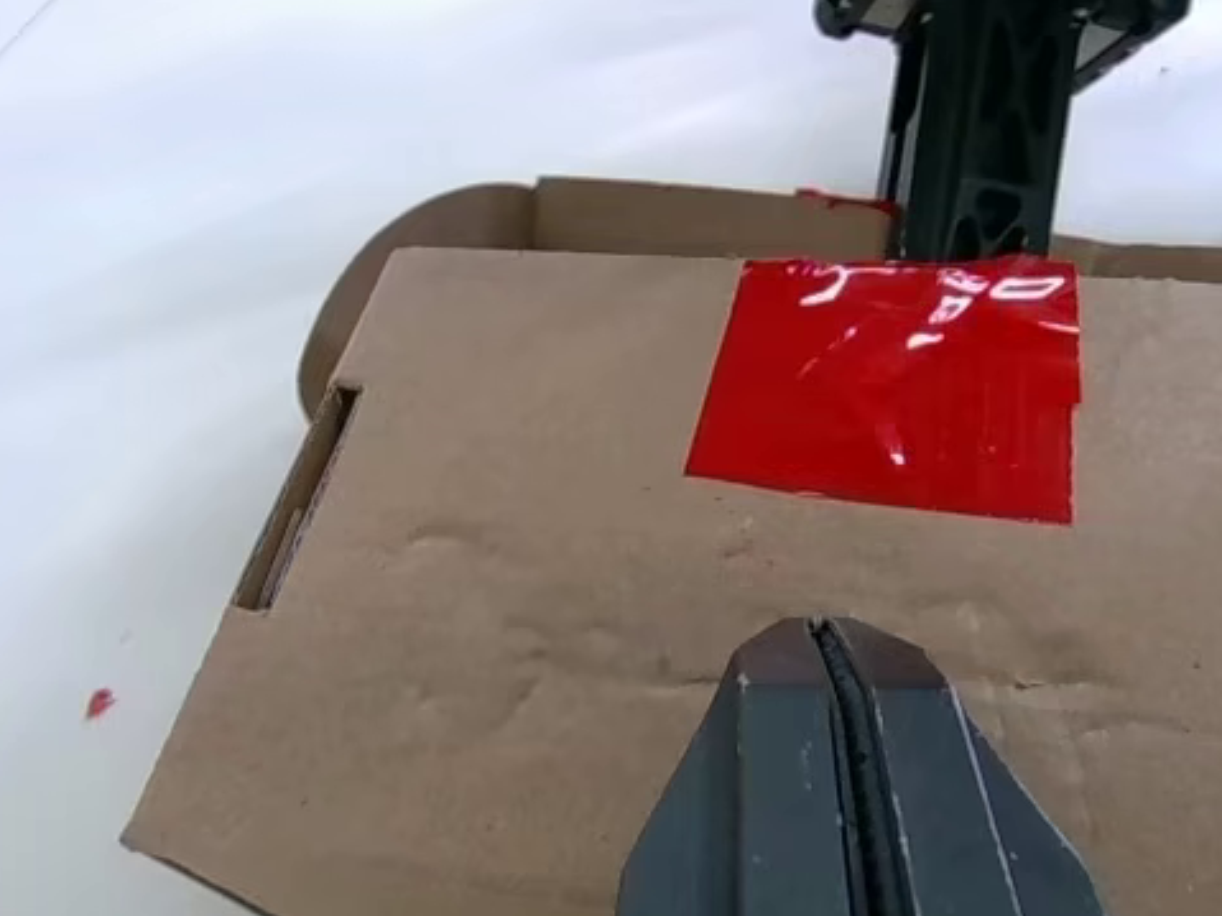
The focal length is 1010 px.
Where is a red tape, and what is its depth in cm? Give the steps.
Position in the image: (896, 384)
Endpoints: (719, 354), (1077, 394)
Apparent span = sqrt((1077 - 719)**2 + (394 - 354)**2) = 360 px
Real span ~ 4.3 cm
Depth = focal length * real span / apparent span = 1010 * 4.3 / 360 = 12.1 cm
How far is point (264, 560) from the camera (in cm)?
11.5
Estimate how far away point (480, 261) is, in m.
0.14
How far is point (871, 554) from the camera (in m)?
0.11
